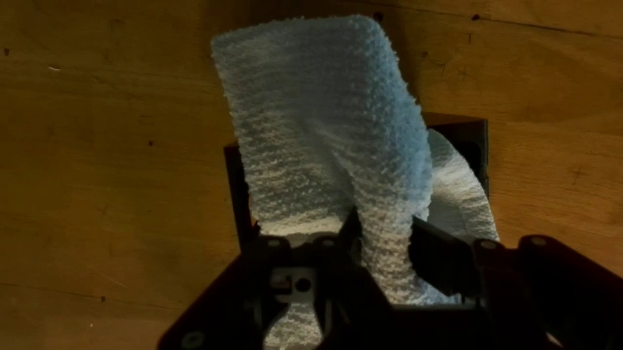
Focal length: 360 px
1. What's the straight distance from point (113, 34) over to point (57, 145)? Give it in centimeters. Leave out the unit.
11.5
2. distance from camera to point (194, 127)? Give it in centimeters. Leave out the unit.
31.4
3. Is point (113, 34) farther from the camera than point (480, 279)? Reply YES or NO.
YES
